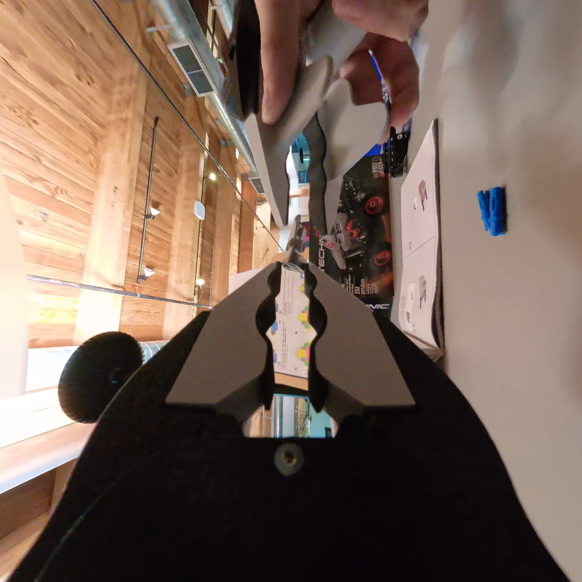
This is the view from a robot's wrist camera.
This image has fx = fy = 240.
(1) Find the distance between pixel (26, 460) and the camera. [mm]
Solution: Looks like 1562 millimetres.
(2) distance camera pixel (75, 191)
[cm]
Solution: 247.4 centimetres, roughly.
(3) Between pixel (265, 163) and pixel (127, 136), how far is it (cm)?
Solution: That's roughly 354.0 centimetres.
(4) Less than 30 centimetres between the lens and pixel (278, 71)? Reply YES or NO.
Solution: YES
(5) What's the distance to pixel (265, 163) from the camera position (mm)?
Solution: That's 140 millimetres.
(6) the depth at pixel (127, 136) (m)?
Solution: About 2.709 metres from the camera.
